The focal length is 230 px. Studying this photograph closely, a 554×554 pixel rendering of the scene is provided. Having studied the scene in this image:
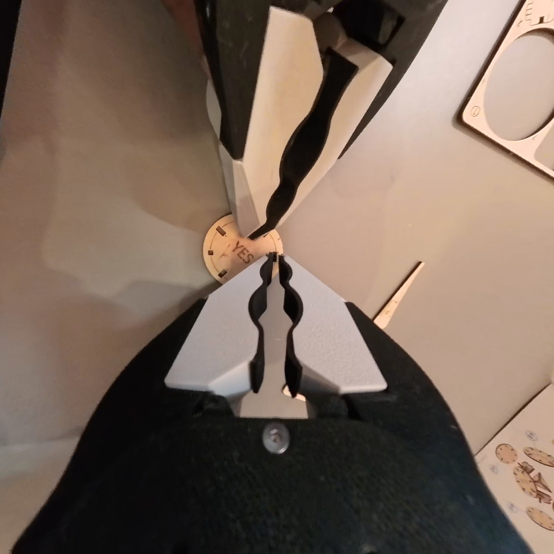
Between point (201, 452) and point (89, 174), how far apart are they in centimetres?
16.0

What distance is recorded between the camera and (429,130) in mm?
141

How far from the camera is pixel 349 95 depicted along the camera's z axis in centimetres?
8.8

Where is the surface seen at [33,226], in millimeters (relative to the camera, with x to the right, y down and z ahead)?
(-149, -31, 142)

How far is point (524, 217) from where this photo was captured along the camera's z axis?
164 mm

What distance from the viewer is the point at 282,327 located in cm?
18.0

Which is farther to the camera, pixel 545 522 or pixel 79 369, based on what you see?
pixel 545 522

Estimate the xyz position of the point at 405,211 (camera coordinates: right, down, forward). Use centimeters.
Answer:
(8.7, -4.5, 15.7)

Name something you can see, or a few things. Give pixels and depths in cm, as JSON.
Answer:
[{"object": "printed picture sheet", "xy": [524, 473], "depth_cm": 22.0}]

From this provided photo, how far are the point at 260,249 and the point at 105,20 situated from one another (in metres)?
0.136

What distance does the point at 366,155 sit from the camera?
143 millimetres

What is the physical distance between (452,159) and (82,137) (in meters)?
0.220

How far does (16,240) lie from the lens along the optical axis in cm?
14.4

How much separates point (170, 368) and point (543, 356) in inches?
12.21

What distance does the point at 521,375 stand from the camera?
216 millimetres

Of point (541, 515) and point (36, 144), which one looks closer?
point (36, 144)

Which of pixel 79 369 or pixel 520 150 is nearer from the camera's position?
pixel 520 150

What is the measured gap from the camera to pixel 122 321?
16.8 cm
